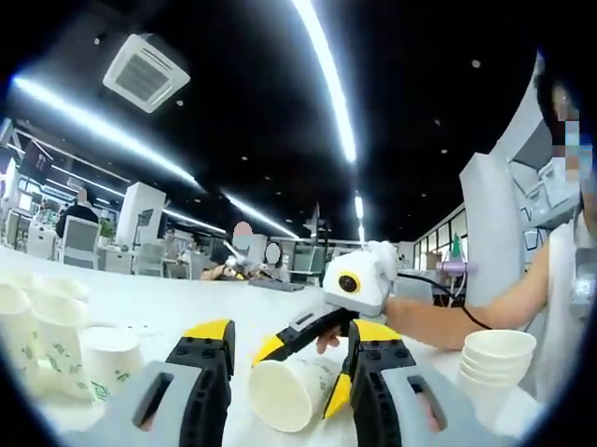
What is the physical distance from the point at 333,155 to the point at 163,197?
4.822m

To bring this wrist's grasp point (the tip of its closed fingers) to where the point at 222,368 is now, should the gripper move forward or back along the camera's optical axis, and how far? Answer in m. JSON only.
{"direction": "back", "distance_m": 0.067}

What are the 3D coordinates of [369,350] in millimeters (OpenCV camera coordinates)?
(31, 49, 68)

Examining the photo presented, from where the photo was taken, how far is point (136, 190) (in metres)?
3.948

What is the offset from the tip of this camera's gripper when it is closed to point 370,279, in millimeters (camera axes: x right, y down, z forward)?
(87, 2, 84)

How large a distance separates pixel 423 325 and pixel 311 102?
2388mm

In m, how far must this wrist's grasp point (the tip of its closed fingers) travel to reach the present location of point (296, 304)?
0.735

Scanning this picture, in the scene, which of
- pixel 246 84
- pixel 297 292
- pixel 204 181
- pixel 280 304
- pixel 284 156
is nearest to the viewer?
pixel 280 304

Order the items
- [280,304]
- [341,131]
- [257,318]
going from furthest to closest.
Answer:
[341,131], [280,304], [257,318]

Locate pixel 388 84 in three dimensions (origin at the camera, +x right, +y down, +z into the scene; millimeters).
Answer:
(973, -1564, 1473)

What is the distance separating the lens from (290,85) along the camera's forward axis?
1712 millimetres

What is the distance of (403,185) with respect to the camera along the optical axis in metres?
3.413

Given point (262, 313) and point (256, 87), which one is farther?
point (256, 87)

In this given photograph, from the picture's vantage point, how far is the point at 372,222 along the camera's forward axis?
5.297 meters

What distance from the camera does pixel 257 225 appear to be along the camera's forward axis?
18.242ft

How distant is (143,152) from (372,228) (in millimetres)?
6094

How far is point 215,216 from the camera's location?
5415 millimetres

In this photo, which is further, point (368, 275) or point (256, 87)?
point (256, 87)

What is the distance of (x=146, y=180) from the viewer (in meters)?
3.954

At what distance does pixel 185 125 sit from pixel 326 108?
6.577 ft

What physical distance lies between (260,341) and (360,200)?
4.281m

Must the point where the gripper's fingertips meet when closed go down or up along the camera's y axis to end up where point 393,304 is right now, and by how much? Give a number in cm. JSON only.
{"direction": "down", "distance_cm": 5.5}

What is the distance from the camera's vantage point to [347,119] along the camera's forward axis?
1.923 m

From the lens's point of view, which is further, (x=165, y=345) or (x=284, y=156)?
(x=284, y=156)

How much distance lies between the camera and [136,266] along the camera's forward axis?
2.030 meters

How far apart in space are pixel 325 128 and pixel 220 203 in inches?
147.31

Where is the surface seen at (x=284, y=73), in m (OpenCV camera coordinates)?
(-0.112, -1.648, 1.550)
